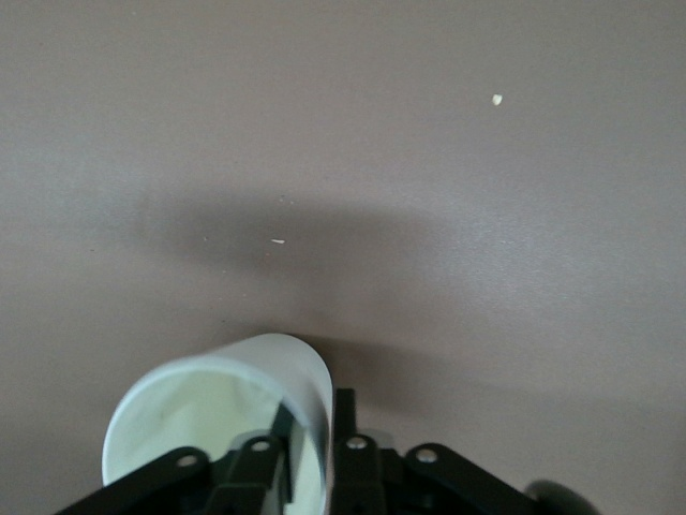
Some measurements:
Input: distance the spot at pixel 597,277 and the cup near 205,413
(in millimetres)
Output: ~188mm
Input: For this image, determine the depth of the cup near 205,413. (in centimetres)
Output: ~17.5cm
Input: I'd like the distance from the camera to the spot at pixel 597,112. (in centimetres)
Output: ~19.0cm
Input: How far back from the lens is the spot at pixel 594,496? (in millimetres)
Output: ~196mm
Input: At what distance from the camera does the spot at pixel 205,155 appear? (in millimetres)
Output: ~213mm
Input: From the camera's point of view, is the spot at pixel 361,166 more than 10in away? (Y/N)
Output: N
